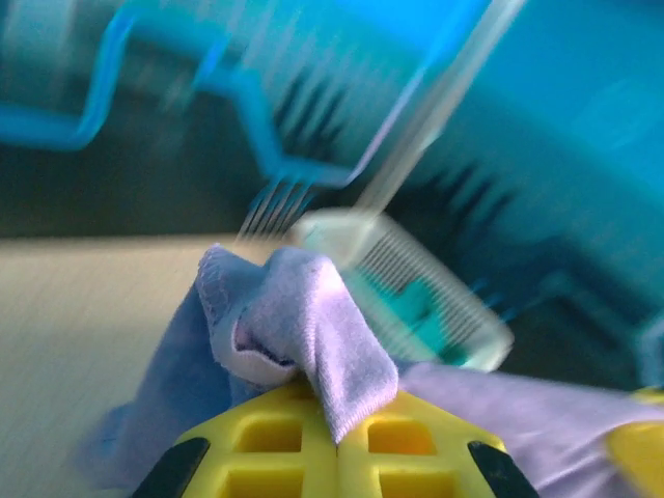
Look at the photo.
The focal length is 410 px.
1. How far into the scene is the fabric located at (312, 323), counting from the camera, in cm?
7.1 cm
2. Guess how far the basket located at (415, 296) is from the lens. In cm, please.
74.0 cm
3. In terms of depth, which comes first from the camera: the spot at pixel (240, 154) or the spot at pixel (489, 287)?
The spot at pixel (240, 154)
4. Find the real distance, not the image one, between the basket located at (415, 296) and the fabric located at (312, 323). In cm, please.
69.1 cm
